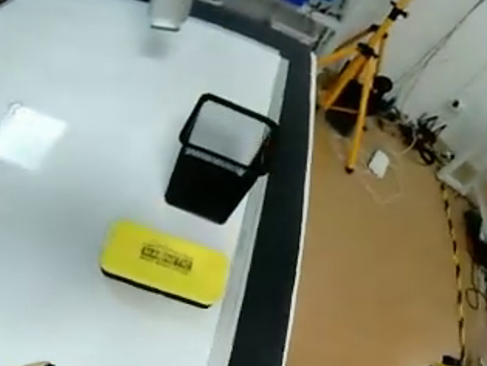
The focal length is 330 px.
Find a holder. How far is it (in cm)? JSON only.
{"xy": [219, 158], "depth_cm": 26.1}
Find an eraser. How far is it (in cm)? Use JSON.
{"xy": [165, 262], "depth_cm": 27.6}
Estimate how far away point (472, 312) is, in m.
1.651
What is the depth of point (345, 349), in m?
1.237
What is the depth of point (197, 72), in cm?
46.2
